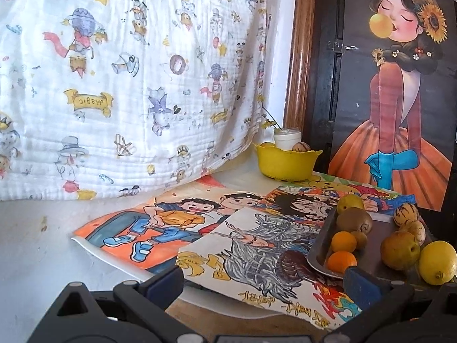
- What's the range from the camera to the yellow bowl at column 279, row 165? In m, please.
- Depth: 0.702 meters.
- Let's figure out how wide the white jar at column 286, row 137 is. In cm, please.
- I'd put it at 7.7 centimeters.
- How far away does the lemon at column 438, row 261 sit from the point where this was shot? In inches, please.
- Looks like 9.2 inches.
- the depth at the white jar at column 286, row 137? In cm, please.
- Depth: 69.9 centimeters.
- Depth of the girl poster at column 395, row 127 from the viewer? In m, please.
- Approximately 0.943 meters.
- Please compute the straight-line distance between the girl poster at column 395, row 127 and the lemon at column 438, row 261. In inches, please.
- roughly 35.4 inches
